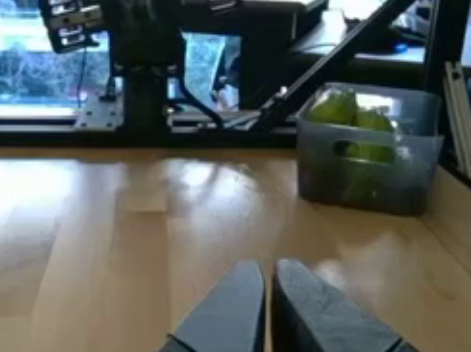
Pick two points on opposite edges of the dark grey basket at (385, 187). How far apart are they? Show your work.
Physical size ~ 13.0 cm
Edges: (298, 141), (438, 156)
Apparent size = sqrt((438 - 298)**2 + (156 - 141)**2) = 141 px
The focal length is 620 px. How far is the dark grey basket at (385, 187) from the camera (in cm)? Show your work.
Distance = focal length * physical size / apparent size = 620 * 13.0 / 141 = 57.2 cm
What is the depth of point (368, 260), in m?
0.52
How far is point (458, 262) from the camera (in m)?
0.52
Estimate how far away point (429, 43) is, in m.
0.77
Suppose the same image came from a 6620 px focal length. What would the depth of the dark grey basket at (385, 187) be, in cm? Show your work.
Distance = focal length * physical size / apparent size = 6620 * 13.0 / 141 = 610.4 cm
